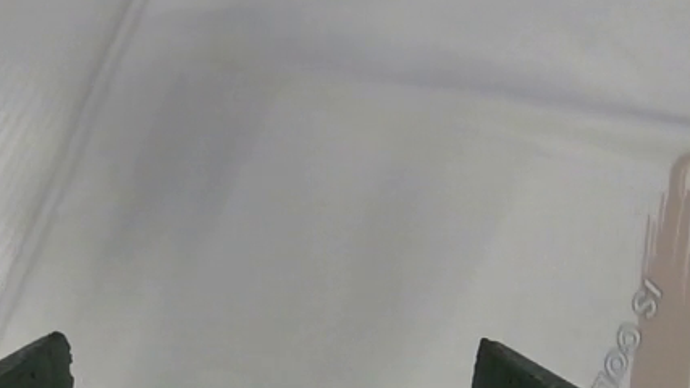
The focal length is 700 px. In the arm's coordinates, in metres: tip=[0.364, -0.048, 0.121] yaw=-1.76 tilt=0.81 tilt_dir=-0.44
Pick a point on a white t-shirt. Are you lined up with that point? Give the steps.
White t-shirt: at (256, 202)
Spot straight below the gripper: (191, 286)
Gap right in the picture ≈ 0.023 m
Gap up in the picture ≈ 0.031 m
Picture right, in the arm's axes = (cos(yaw), sin(yaw)) = (cos(-1.76), sin(-1.76)) = (-0.188, -0.982)
Picture up, in the arm's axes = (-sin(yaw), cos(yaw)) = (0.982, -0.188)
Move = gap right × picture right + gap up × picture up = 0.023 × (-0.188, -0.982) + 0.031 × (0.982, -0.188) = (0.026, -0.028) m
Goal = tip + move = (0.364, -0.048) + (0.026, -0.028) = (0.390, -0.076) m
Length of the move = √(0.026² + (-0.028)²) = 0.038 m
Lined up (within 0.02 m)? 0.038 ≥ 0.02, so no
